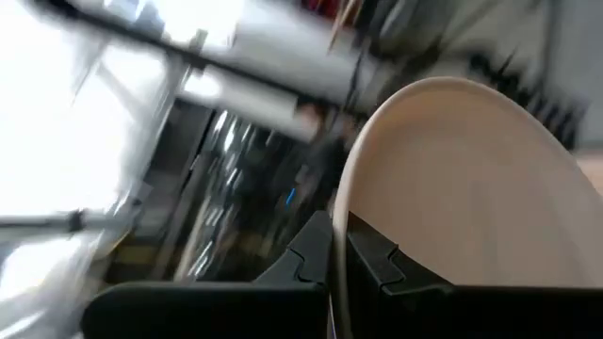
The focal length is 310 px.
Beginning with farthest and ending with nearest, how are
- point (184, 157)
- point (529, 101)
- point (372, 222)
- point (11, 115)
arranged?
1. point (184, 157)
2. point (11, 115)
3. point (529, 101)
4. point (372, 222)

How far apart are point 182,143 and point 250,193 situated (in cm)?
101.1

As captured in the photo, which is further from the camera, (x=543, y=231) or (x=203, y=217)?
(x=203, y=217)

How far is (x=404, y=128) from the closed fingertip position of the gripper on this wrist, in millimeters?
69

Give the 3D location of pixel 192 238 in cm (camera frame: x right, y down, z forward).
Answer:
(-134.9, 79.8, 366.6)

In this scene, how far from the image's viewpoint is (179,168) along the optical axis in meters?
3.639

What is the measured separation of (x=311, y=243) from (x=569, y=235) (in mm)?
163

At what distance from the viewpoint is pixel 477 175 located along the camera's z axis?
0.162 m

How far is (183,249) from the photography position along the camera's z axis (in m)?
3.662

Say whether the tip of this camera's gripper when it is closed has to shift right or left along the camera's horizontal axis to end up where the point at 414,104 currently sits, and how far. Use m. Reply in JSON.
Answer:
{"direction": "right", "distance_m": 0.043}

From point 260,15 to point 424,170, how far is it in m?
2.767

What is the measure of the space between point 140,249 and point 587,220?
4.146m

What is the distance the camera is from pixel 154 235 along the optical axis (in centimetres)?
362.3

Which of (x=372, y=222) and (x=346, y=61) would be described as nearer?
(x=372, y=222)

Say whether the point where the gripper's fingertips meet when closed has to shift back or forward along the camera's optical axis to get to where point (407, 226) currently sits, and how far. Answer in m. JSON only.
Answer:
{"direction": "forward", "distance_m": 0.030}

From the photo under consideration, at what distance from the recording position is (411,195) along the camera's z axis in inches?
5.69

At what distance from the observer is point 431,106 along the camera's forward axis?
0.498ft

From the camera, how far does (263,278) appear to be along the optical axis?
61 mm

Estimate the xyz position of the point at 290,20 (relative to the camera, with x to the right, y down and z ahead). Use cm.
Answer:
(-11.9, -128.8, 256.8)

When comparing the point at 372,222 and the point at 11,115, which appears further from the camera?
the point at 11,115

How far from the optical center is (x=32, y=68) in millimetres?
2282

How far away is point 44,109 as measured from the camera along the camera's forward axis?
245.8 cm

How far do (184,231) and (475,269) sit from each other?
388.5 centimetres

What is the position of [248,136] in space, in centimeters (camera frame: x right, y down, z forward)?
(-66.7, -43.1, 361.4)

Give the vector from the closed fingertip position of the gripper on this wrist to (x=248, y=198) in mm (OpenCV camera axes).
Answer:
(-680, 287, 3520)

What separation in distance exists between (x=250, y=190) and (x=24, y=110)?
6.919 feet

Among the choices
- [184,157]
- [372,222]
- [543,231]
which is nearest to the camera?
[372,222]
